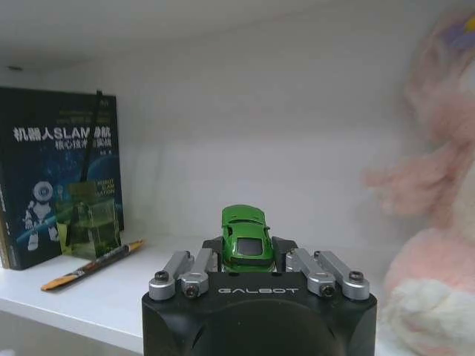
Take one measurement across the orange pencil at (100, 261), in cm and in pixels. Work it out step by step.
Actual span: about 14.4 cm
Edge pixels: (43, 291), (142, 241)
Span in the image = sqrt((142 - 43)^2 + (291 - 241)^2) = 111 px
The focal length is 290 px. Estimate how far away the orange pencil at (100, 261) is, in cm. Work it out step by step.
Depth = focal length * actual span / span in the image = 290 * 14.4 / 111 = 37.6 cm
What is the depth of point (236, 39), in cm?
41.1
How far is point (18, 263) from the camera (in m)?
0.41
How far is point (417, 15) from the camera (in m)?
0.32
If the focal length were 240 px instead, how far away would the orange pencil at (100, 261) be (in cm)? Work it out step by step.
Depth = focal length * actual span / span in the image = 240 * 14.4 / 111 = 31.1 cm
